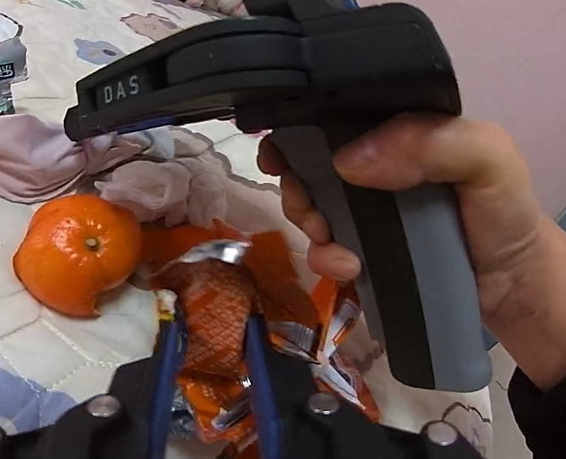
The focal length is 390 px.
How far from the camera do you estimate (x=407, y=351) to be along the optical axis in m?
0.133

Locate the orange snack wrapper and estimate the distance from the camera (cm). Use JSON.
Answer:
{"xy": [216, 306], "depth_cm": 11.9}

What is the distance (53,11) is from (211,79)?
1.504ft

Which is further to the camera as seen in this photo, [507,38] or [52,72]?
[507,38]

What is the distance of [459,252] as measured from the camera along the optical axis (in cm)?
12.0

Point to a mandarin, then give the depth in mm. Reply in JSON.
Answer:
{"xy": [76, 252], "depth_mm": 127}

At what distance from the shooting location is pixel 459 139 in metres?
0.098

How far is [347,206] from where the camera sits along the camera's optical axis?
0.131 meters

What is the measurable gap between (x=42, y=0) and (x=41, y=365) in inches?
20.64

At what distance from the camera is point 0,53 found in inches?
5.82

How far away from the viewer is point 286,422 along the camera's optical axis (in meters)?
0.077

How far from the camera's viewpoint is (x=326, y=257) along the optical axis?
0.138 meters

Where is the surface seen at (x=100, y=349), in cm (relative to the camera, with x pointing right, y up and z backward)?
(-6.6, -4.5, -12.9)

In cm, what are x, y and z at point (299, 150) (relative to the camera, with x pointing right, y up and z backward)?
(0.6, 2.7, -13.3)

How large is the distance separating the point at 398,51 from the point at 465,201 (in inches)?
2.08

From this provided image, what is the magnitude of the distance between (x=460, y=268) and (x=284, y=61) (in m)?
0.084

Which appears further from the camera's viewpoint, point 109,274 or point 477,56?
point 477,56

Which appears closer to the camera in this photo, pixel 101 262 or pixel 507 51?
pixel 101 262

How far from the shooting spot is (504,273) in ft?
0.401
